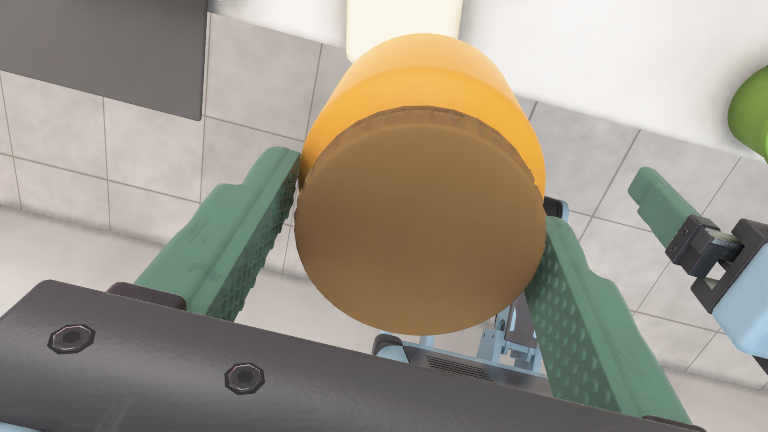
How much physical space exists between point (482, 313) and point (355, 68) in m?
0.090

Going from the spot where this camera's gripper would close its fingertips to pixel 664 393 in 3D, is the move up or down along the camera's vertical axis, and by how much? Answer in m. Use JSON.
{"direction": "down", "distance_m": 0.036}

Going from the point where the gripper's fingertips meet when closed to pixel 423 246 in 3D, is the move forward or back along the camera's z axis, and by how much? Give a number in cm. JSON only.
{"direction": "back", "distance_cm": 2.9}

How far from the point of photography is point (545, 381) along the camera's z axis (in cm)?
72.4

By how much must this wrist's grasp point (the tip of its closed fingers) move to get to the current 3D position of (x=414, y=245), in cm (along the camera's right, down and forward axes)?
(-0.1, 1.0, -2.9)

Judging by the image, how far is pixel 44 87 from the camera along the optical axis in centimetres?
139.8

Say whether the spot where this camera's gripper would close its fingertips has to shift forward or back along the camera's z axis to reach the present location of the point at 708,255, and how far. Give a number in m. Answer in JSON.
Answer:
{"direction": "forward", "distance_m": 0.082}

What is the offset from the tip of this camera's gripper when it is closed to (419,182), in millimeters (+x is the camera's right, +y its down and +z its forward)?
(-1, -6, -38)

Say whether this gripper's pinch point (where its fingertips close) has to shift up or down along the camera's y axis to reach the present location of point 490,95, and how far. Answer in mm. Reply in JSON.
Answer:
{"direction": "up", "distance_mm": 30}

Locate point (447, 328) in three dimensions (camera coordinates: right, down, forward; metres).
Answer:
(0.018, 0.032, 0.136)

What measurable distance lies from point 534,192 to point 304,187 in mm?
55

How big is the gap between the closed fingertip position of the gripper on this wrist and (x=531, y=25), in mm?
462

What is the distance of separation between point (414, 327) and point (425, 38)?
0.323ft

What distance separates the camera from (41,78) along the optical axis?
59.6cm

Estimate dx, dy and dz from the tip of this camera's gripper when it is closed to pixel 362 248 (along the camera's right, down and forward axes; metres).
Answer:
(-0.015, 0.011, -0.027)

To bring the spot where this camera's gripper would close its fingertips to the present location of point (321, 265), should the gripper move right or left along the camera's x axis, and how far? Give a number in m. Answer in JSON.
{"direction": "left", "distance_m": 0.026}

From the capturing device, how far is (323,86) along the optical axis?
1.333 m

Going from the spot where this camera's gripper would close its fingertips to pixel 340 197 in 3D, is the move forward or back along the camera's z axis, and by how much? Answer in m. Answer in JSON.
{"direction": "back", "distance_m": 0.034}

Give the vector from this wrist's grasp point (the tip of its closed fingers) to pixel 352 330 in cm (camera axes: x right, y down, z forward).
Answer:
(-10.9, 36.4, 136.5)

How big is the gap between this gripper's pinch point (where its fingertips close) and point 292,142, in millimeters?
1320
